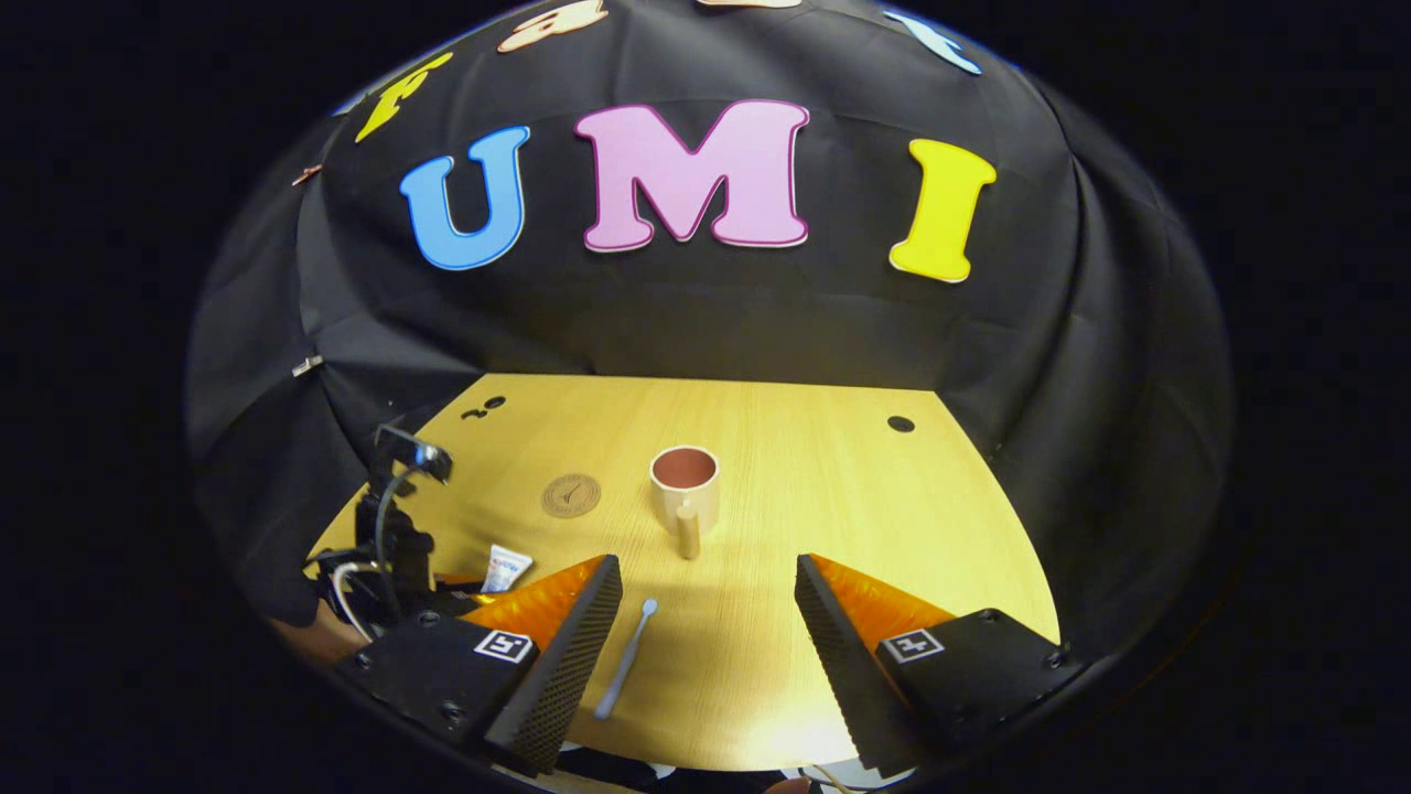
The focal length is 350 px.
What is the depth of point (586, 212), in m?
0.49
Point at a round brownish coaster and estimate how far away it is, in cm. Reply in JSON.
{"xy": [570, 494], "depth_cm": 47.8}
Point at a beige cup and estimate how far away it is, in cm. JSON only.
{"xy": [684, 472], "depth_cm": 42.6}
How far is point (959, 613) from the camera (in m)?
0.25
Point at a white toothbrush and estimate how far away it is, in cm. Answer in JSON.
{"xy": [648, 604], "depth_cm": 32.2}
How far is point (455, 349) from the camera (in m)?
0.72
